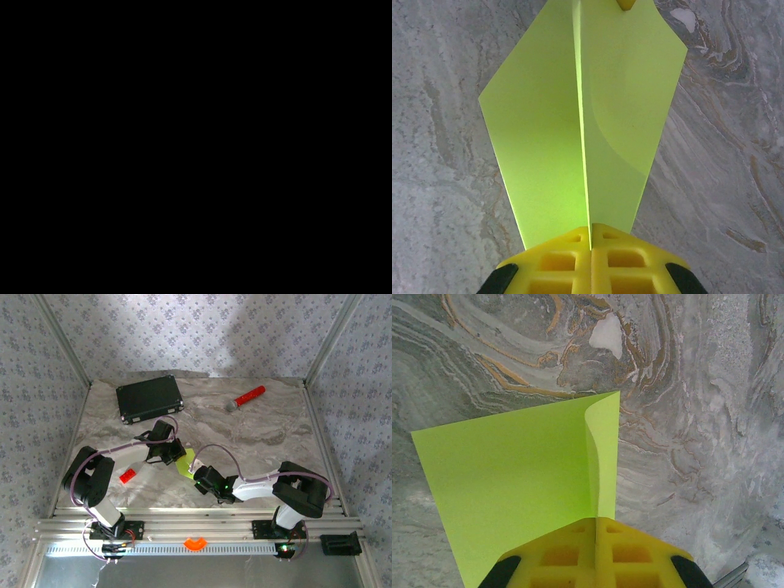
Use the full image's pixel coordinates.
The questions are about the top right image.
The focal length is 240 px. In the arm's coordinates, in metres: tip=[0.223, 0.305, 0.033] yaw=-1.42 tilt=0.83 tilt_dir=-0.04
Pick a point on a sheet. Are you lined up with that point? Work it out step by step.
Sheet: pixel (546, 123)
Spot straight below the gripper: (584, 238)
Offset right in the picture ≈ -0.019 m
Offset up in the picture ≈ 0.052 m
Picture right, in the arm's axes = (cos(yaw), sin(yaw)) = (cos(-1.42), sin(-1.42)) = (0.150, -0.989)
Picture up, in the arm's axes = (-sin(yaw), cos(yaw)) = (0.989, 0.150)
Move = offset right * picture right + offset up * picture up = -0.019 * (0.150, -0.989) + 0.052 * (0.989, 0.150) = (0.049, 0.027) m
Target = tip + move = (0.223, 0.305) + (0.049, 0.027) = (0.272, 0.332) m
Length of the move = sqrt(0.049^2 + 0.027^2) = 0.056 m
Lined up (within 0.02 m)? 0.056 >= 0.02, so no
